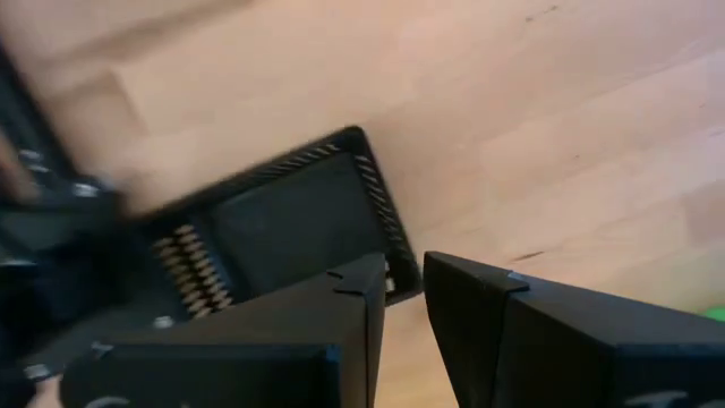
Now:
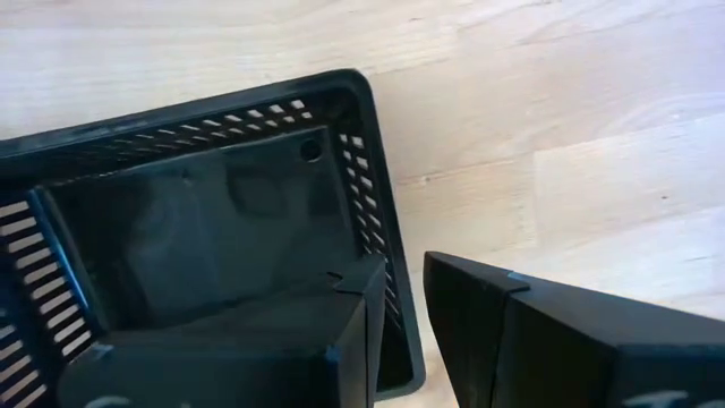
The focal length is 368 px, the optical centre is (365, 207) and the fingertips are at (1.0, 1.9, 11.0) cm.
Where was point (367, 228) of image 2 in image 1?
[384, 217]
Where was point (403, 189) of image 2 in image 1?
[400, 183]
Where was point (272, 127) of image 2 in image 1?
[316, 159]
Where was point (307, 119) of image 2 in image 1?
[337, 151]
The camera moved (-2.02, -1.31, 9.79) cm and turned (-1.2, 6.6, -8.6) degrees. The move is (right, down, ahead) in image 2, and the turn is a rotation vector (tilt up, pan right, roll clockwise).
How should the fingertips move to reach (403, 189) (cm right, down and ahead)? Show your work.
Same point in image 1: (400, 183)
Lens distortion: small
Without the rotation = (400, 183) rotated by (1.2, -6.6, 8.6) degrees = (361, 178)
Shift in x = 361 - 403 = -42 px
Pixels from centre = 361 - 365 = -4 px
Depth = (focal length * move right - pixels from centre * move ahead) / shift = (368 * (-2.02) - (-4) * 9.79) / (-42) = (-743.36 - (-39.16)) / (-42) = -704.2 / (-42) = 16.8 cm
Right of the camera = (x - centre x) * depth / focal length = (403 - 365) * 16.8 / 368 = 1.7 cm
Down from the camera = (y - centre y) * depth / focal length = (189 - 207) * 16.8 / 368 = -0.8 cm
From the fingertips = (right, down, depth) - fingertips = (1.7, -0.8, 16.8) - (1.0, 1.9, 11.0) = (0.7, -2.7, 5.8) cm
Would the fingertips close on that exact spot? no
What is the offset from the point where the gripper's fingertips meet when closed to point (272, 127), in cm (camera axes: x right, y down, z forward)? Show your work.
Same point in image 1: (316, 159)
Lens distortion: small, but there's too little parallax to triangulate reliably
Estimated depth ~ 14.8 cm
Right of the camera = (x - centre x) * depth / focal length = (272 - 365) * 14.8 / 368 = -3.7 cm
Down from the camera = (y - centre y) * depth / focal length = (127 - 207) * 14.8 / 368 = -3.2 cm
From the fingertips = (right, down, depth) - fingertips = (-3.7, -3.2, 14.8) - (1.0, 1.9, 11.0) = (-4.7, -5.1, 3.8) cm
Would the fingertips close on that exact spot? no
